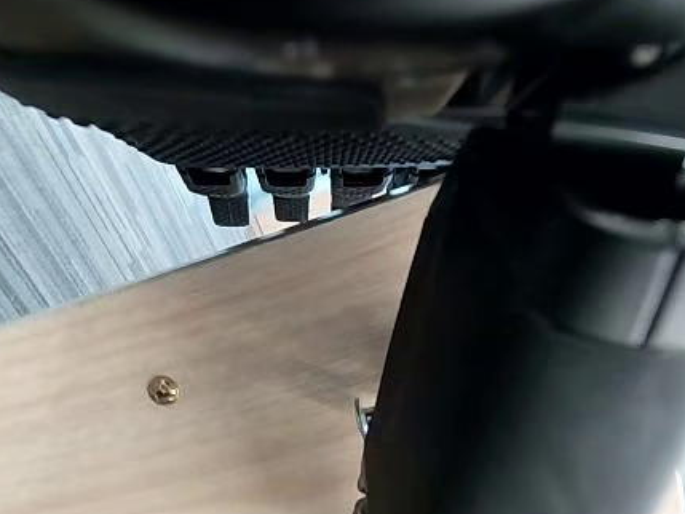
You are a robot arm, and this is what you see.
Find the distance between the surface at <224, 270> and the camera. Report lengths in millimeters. 150mm
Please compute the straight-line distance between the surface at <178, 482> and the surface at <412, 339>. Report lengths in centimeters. 12.8cm
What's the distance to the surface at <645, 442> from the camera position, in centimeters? 5.2cm
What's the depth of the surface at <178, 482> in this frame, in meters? 0.153m
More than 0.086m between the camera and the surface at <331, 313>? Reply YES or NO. YES
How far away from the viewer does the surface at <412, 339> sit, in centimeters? 6.4cm
